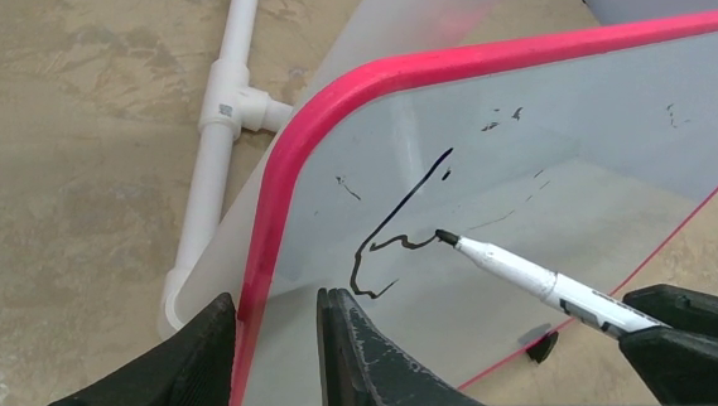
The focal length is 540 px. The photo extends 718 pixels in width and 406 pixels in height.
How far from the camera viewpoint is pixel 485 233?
8.23 inches

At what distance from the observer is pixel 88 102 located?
0.402 m

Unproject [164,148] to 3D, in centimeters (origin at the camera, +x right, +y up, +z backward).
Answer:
(-15.2, 4.3, -41.2)

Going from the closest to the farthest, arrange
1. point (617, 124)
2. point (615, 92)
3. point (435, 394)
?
1. point (435, 394)
2. point (615, 92)
3. point (617, 124)

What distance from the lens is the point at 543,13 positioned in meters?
0.779

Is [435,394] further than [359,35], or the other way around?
[359,35]

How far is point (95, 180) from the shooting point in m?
0.375

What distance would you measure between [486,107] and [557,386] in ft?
1.316

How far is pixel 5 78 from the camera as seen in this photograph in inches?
14.96

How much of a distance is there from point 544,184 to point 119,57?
1.205ft

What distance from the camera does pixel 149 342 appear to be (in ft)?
1.120

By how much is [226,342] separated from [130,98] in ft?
1.184

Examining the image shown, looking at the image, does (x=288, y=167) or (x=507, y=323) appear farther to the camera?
(x=507, y=323)

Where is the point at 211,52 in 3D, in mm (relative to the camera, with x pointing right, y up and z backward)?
(-133, 135, -479)

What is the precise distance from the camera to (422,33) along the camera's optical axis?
0.419 ft

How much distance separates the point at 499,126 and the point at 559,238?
0.134m

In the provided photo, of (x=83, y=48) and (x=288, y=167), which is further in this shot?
(x=83, y=48)

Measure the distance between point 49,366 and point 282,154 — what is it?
0.282 meters

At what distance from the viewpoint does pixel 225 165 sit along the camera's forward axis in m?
0.410

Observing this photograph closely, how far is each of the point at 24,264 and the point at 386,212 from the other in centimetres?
28.6

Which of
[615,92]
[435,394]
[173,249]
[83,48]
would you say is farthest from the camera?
[83,48]

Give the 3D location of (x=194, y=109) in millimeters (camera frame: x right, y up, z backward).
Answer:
(-137, 78, -442)

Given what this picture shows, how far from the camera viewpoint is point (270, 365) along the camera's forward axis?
0.575 ft
